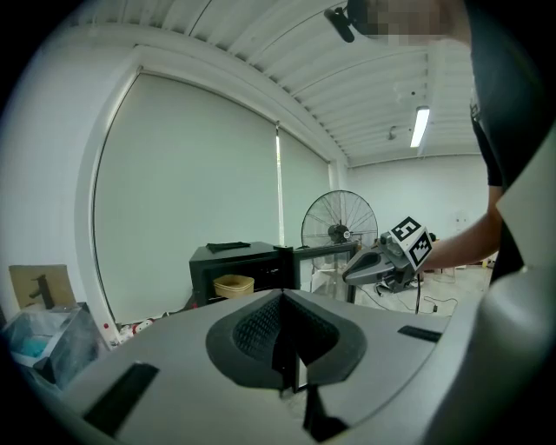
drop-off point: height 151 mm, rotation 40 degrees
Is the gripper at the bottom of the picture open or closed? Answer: The gripper looks open, with a gap between its two dark fingers.
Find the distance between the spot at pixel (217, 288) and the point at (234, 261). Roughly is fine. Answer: 15 cm
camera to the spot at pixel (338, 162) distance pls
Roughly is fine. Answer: 332 cm
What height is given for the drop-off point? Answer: The height given for the drop-off point is 151 mm.
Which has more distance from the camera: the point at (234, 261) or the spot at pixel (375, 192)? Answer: the spot at pixel (375, 192)
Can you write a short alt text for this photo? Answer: A wide-angle view from a gripper in a white room, with a person at the right beside a device carrying black and white square markers.
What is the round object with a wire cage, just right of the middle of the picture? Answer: It is a large fan.
